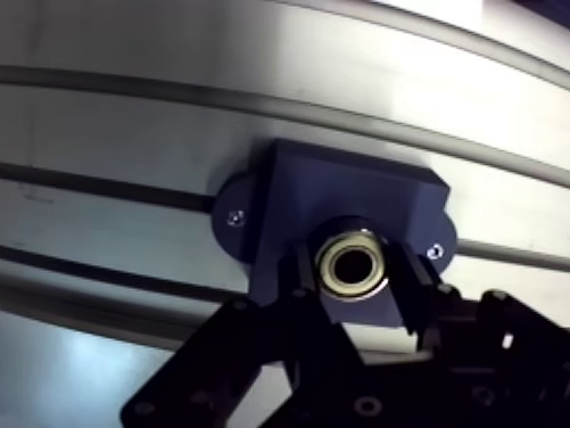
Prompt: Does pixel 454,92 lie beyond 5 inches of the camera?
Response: yes

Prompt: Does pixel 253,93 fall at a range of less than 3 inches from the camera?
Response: no

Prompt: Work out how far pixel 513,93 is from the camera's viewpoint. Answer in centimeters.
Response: Depth: 18.2 centimeters.

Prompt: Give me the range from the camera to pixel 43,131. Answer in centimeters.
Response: 18.3 centimeters or so.

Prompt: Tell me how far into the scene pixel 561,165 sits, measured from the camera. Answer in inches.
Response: Approximately 7.7 inches.

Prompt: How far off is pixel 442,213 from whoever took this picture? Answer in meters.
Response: Pixel 442,213 sits about 0.180 meters away.

